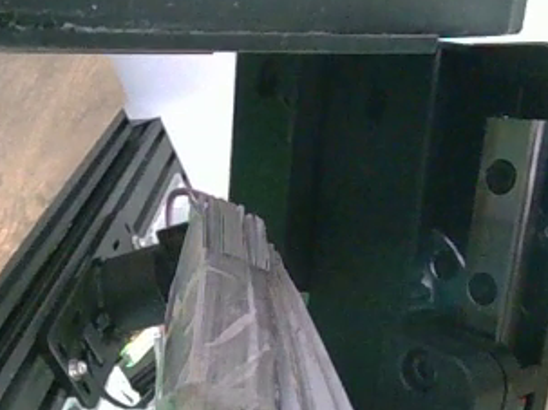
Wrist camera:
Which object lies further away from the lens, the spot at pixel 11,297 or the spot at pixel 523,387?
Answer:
That would be the spot at pixel 11,297.
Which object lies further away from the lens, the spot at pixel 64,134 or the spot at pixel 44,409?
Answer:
That would be the spot at pixel 64,134.
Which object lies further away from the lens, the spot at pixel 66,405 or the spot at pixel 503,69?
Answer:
That would be the spot at pixel 66,405.
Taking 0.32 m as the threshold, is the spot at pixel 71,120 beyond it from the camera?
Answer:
Yes
